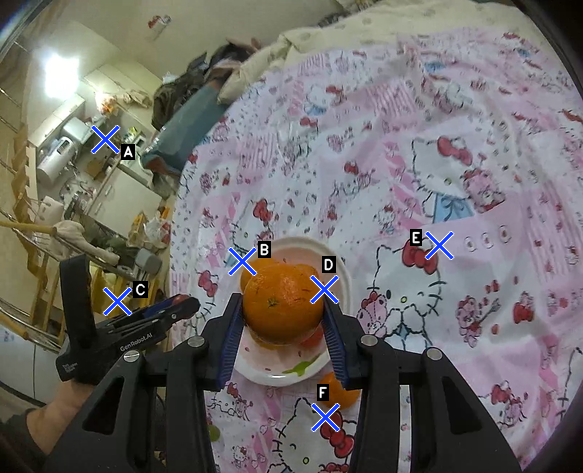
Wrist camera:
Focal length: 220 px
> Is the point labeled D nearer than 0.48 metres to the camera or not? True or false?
True
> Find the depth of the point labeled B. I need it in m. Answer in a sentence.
From the lens, the point labeled B is about 0.336 metres away.
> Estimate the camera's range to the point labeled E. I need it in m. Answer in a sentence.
The point labeled E lies at roughly 0.189 metres from the camera.
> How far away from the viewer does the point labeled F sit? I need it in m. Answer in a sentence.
Along the camera's viewing axis, the point labeled F is 0.186 metres out.
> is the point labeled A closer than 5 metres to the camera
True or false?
True
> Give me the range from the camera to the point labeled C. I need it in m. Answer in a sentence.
Looking through the camera, the point labeled C is about 1.258 metres away.
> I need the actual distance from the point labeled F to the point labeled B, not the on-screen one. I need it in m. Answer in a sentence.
The distance separating the point labeled F and the point labeled B is roughly 0.245 metres.
